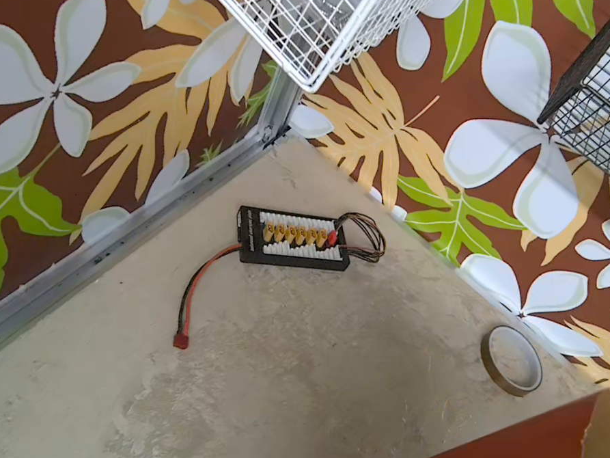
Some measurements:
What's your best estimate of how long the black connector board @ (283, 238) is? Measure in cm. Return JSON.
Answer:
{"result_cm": 13.5}
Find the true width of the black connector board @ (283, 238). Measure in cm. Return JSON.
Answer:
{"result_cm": 6.7}
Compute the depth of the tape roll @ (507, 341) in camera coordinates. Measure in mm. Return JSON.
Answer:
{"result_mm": 634}
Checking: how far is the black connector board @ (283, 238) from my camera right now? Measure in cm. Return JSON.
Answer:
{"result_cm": 55.7}
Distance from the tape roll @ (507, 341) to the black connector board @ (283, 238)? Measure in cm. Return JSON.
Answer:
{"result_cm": 33.6}
